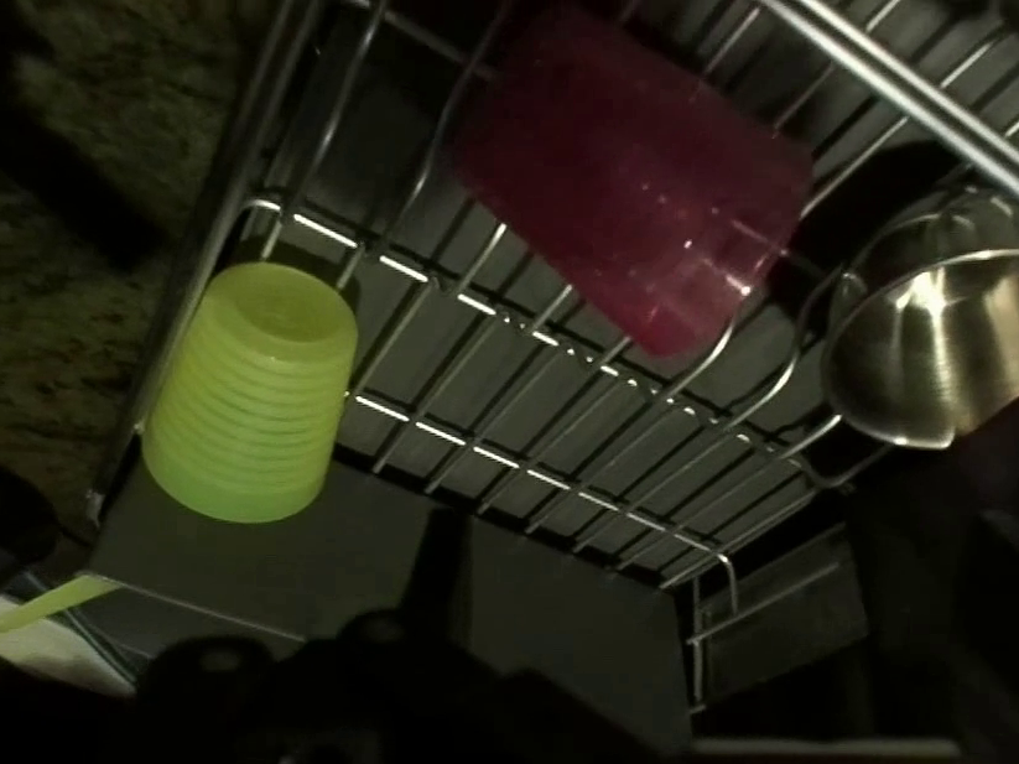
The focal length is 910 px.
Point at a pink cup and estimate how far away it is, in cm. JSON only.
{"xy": [646, 187], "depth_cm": 23.9}
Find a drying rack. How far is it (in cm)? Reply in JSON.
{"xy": [624, 453], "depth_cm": 43.3}
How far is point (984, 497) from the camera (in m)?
0.315
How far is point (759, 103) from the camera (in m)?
0.297
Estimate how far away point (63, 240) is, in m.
0.425
